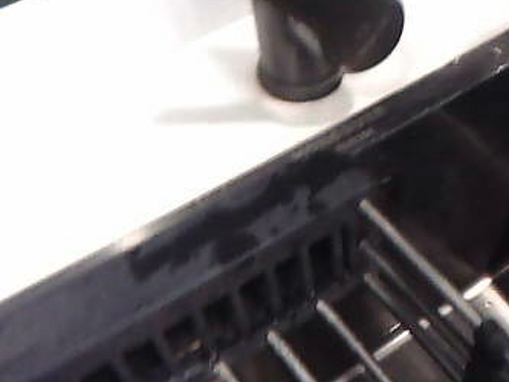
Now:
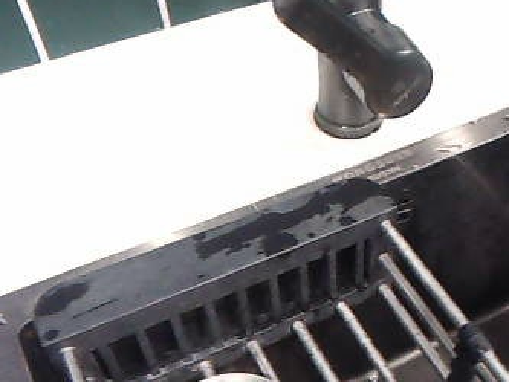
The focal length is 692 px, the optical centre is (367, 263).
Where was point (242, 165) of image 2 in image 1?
[176, 150]
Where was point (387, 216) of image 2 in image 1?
[364, 194]
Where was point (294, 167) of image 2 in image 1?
[241, 145]
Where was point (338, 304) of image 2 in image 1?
[317, 305]
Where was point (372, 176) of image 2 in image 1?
[340, 146]
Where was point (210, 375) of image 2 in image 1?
out of view
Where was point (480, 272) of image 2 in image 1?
[473, 236]
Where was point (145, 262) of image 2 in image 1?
[67, 294]
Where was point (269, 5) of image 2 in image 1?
out of view
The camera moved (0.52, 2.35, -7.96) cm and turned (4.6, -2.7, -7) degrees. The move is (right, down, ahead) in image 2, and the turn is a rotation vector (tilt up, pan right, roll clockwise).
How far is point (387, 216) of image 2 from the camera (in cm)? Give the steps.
Match in image 1: (364, 194)
Lens distortion: small
Without the rotation = (364, 194) rotated by (-4.6, 2.7, 7) degrees = (402, 252)
Disparity in y = 252 - 216 = 36 px
Pixels from centre = 252 - 263 = -11 px
Depth = (focal length * move down - pixels from centre * move ahead) / disparity = (692 * 2.35 - (-11) * (-7.96)) / 36 = (1626.2 - 87.56) / 36 = 1538.64 / 36 = 42.7 cm
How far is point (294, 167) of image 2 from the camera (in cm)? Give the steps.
Match in image 1: (241, 145)
Lens distortion: small
Without the rotation = (241, 145) rotated by (-4.6, 2.7, 7) degrees = (287, 190)
Disparity in y = 190 - 167 = 23 px
Pixels from centre = 190 - 263 = -73 px
Depth = (focal length * move down - pixels from centre * move ahead) / disparity = (692 * 2.35 - (-73) * (-7.96)) / 23 = (1626.2 - 581.08) / 23 = 1045.12 / 23 = 45.4 cm
